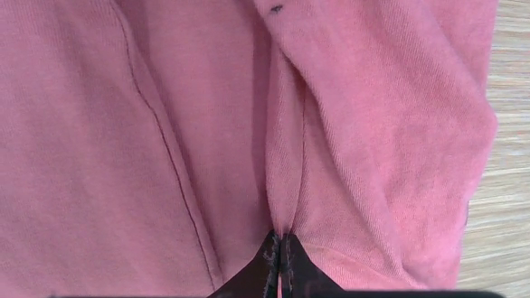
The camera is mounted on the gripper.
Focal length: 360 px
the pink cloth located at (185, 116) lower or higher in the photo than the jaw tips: higher
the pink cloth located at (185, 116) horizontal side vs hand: left
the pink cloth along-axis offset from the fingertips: 2.0 cm
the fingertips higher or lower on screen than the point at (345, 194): lower
